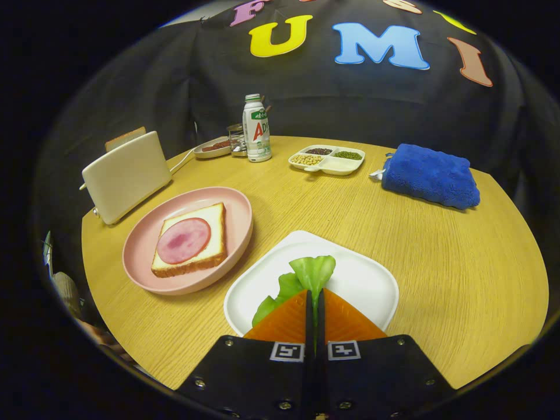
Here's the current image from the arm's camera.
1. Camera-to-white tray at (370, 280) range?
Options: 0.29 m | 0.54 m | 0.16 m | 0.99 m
0.16 m
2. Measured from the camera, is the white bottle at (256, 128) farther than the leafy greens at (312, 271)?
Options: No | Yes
Yes
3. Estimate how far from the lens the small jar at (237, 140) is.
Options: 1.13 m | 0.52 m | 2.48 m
0.52 m
